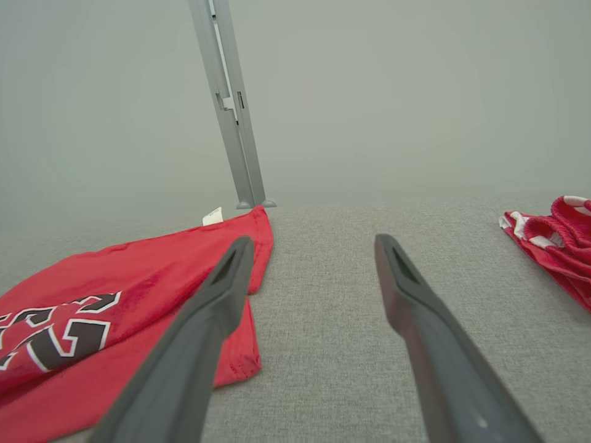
From where the picture was taken, the garment seen at [63, 307] is about 244 mm away.
In camera coordinates, the point at [400, 164] has a depth of 692 mm.
Of the point at [456, 179] and the point at [410, 423], the one farther from the camera is the point at [456, 179].
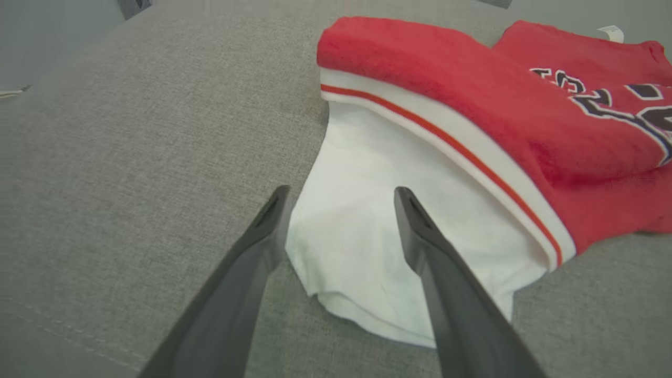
From where the picture was taken, the white sleeve seen at [367, 210] is about 131 mm away.
In camera coordinates, the point at [128, 151] has a depth of 145 mm.
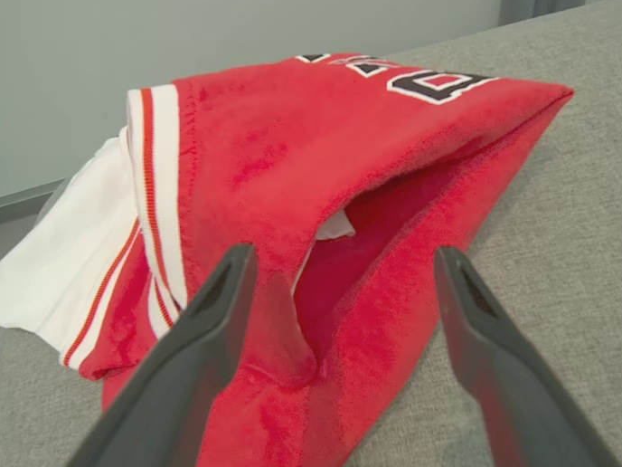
From where the picture was taken, the point at [70, 349] is about 189 mm away.
In camera coordinates, the point at [602, 465] has a depth of 59 mm.
